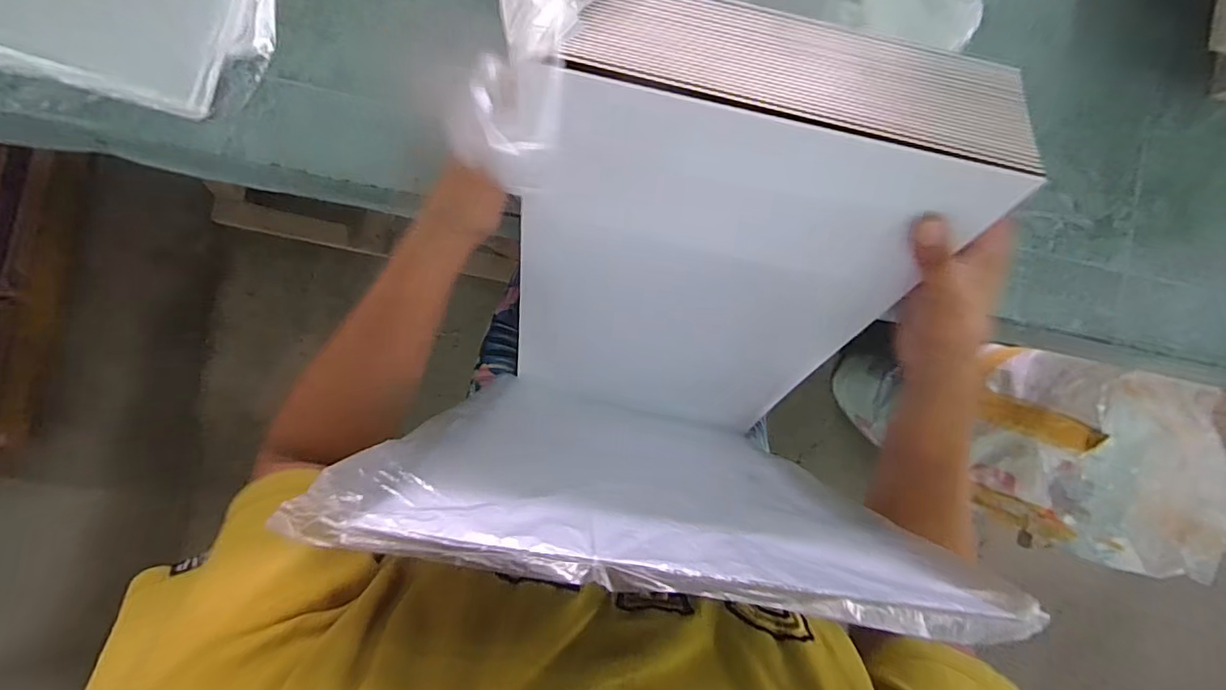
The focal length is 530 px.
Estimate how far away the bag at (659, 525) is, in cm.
36.5
